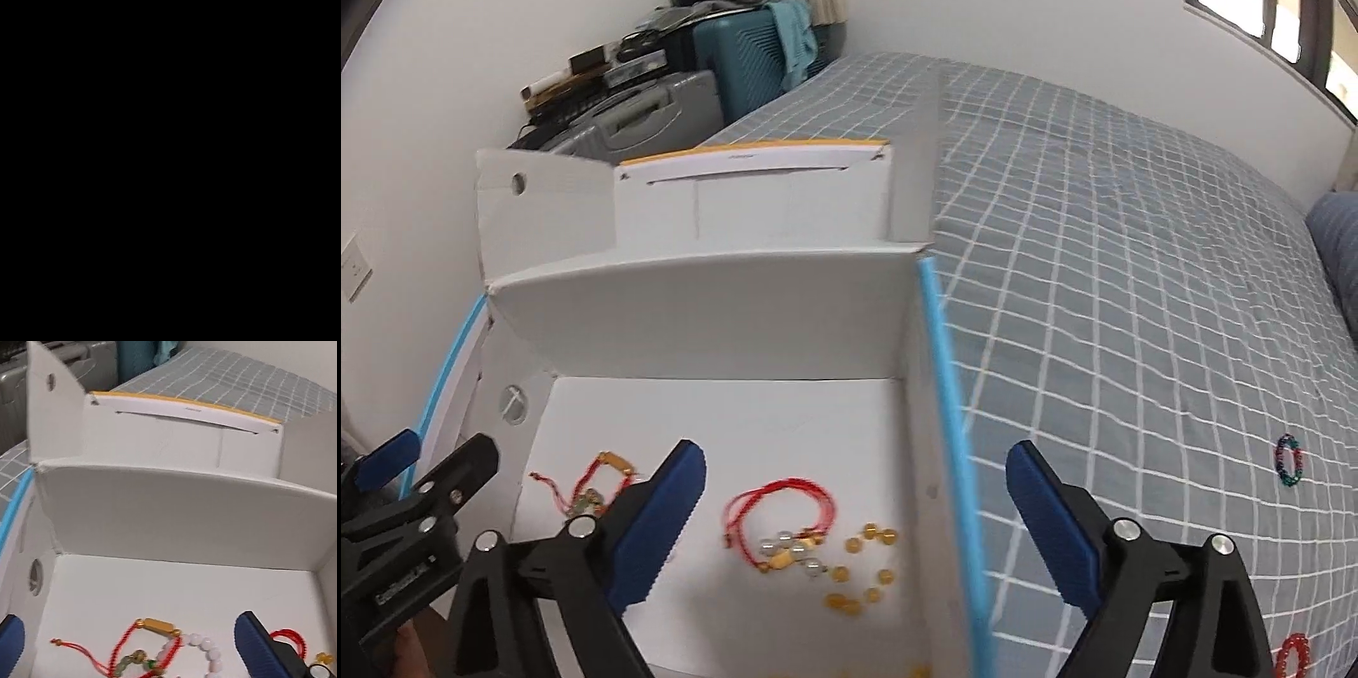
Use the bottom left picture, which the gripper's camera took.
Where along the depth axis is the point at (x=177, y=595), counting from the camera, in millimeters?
about 272 mm
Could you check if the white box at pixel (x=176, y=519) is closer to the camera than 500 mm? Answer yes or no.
yes
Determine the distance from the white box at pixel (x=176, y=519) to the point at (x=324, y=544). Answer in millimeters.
about 181 mm
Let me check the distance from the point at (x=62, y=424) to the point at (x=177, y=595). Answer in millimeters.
about 226 mm
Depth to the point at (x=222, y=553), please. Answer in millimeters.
about 291 mm
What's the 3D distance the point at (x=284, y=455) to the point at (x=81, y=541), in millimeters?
about 372 mm
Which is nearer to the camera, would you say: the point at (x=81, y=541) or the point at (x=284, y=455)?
the point at (x=81, y=541)
